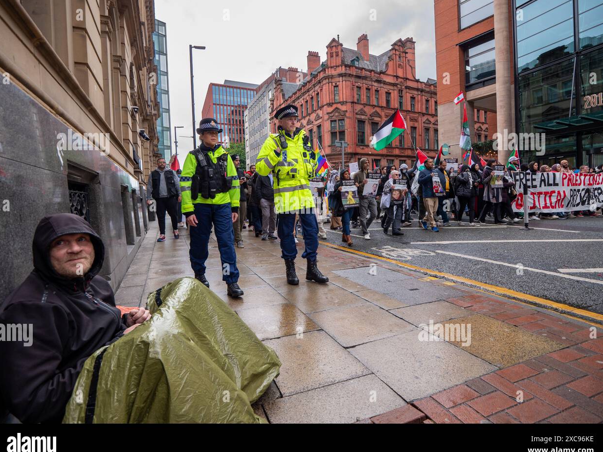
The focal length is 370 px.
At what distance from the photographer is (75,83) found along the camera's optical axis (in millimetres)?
4212

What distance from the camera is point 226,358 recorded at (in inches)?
71.4

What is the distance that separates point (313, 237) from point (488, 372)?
2.80m

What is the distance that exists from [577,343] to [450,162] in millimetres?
13245

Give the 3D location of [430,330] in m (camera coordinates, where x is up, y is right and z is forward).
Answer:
(-0.86, 1.06, 3.02)

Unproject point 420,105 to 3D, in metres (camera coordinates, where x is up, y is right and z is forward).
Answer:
(17.23, 17.00, 52.88)

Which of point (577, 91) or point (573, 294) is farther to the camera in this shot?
point (577, 91)

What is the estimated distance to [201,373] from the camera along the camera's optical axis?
1455 mm

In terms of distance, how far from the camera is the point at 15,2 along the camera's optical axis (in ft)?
8.41

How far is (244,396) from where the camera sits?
5.20ft

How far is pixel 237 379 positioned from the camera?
1939mm

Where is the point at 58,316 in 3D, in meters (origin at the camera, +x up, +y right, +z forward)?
(-0.38, -1.01, 1.53)

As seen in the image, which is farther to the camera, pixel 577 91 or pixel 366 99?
pixel 366 99

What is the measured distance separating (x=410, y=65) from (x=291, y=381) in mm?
57316

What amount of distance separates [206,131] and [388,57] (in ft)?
176

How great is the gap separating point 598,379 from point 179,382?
2.43 metres

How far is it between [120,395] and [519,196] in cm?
1396

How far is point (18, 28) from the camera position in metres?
2.79

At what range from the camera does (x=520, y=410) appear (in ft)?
6.37

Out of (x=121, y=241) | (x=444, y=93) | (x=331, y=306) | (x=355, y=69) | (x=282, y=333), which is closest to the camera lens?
(x=282, y=333)

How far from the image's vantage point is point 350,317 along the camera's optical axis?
3.44m

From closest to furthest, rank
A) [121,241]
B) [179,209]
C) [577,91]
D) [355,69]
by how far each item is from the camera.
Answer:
1. [121,241]
2. [179,209]
3. [577,91]
4. [355,69]
